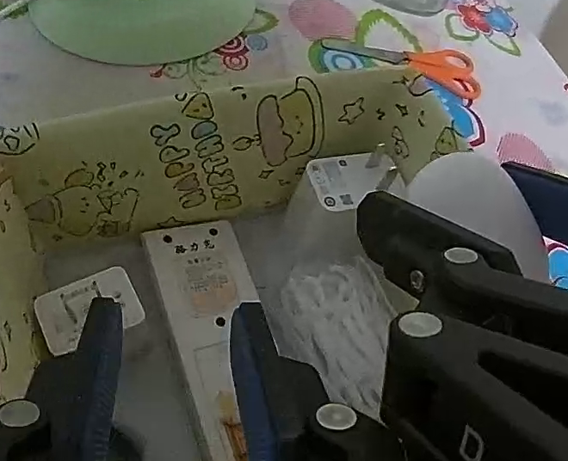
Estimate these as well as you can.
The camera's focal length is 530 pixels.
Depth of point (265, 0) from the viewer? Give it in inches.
15.2 in
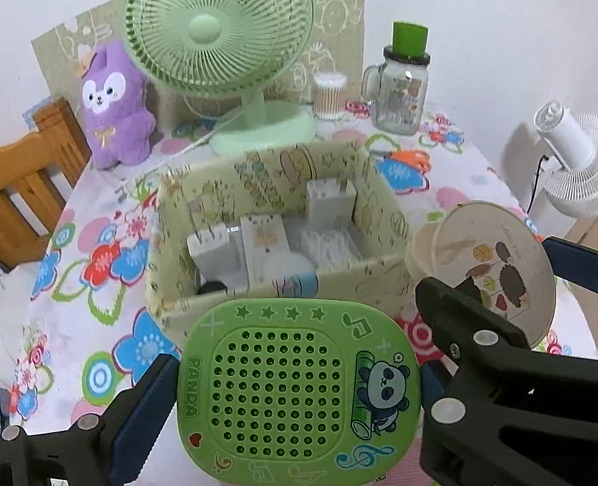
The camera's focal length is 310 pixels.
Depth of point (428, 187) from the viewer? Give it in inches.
15.3 in
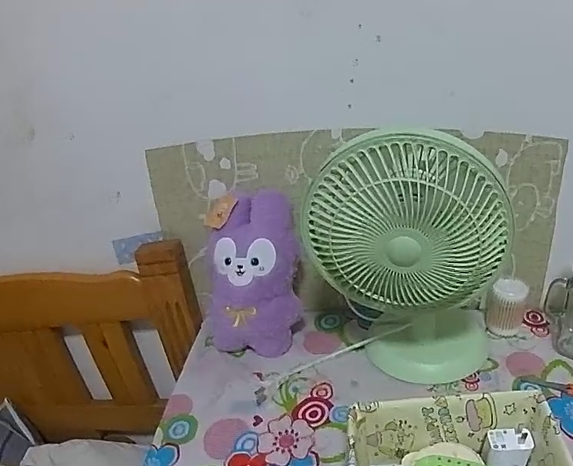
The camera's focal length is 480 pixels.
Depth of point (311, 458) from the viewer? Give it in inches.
18.9 in
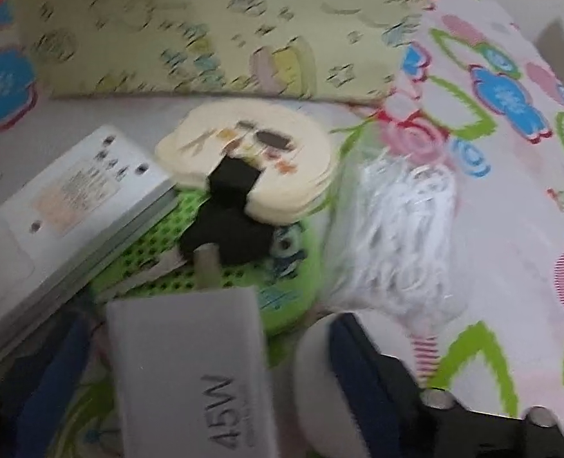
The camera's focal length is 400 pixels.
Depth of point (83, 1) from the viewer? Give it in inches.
5.4 in
